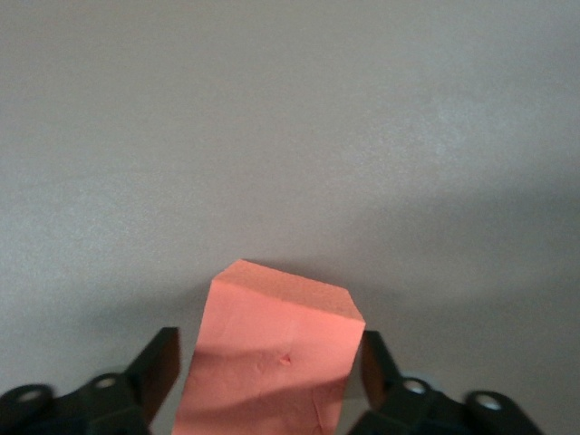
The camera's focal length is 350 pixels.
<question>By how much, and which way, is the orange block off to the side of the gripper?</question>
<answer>Right by 0.6cm.</answer>
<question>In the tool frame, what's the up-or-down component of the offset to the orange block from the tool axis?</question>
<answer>Up by 2.6cm.</answer>
